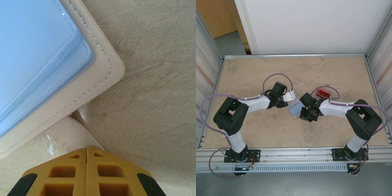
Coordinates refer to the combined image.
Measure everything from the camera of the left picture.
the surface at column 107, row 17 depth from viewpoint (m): 0.067
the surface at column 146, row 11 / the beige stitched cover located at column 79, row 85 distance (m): 0.042
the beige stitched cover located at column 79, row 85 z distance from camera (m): 0.078
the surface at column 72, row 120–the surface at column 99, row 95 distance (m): 0.023
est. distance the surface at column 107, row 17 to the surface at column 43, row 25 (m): 0.029
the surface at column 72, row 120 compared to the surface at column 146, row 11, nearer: surface at column 146, row 11
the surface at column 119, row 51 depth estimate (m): 0.071
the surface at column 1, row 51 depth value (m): 0.079
